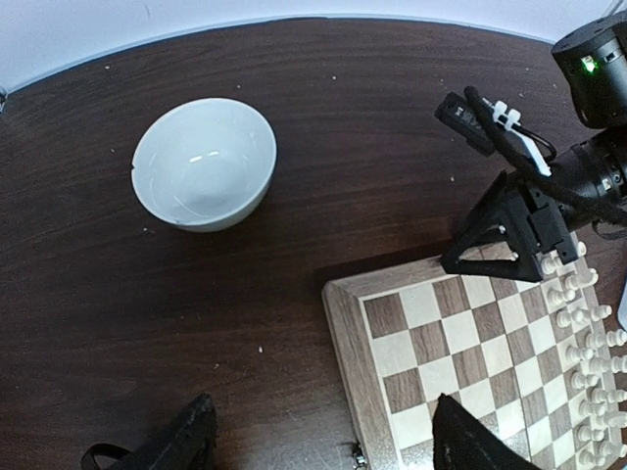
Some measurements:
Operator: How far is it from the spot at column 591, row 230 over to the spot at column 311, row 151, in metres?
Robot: They're about 0.365 metres apart.
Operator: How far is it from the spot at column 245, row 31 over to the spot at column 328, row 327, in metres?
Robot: They're about 0.390 metres apart.
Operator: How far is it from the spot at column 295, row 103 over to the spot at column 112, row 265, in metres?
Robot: They're about 0.252 metres apart.
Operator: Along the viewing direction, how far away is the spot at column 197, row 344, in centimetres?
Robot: 25.1 centimetres from the camera.
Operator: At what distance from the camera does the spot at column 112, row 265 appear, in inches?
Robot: Estimated at 10.4 inches.
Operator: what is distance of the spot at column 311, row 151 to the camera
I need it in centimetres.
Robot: Its depth is about 31.9 centimetres.
